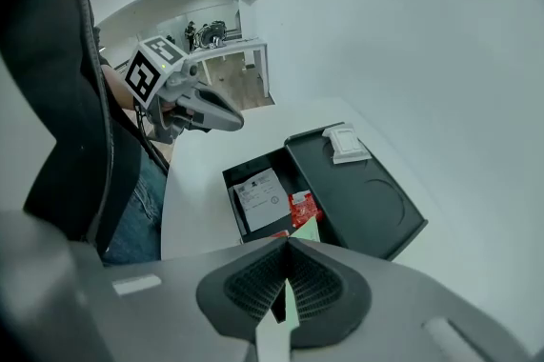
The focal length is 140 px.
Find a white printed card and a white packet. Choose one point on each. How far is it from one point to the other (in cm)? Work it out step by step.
White printed card: at (262, 196), depth ≈ 25.5 cm
White packet: at (345, 143), depth ≈ 23.7 cm
Offset in the image plane ≈ 17.4 cm
Depth offset = 25.5 − 23.7 = 1.8 cm
Straight-line distance = √(offset in the image plane² + depth offset²) = √(17.4² + 1.8²) = 17.5 cm
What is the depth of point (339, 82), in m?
0.521
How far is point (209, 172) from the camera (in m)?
0.303
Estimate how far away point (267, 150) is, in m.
0.348
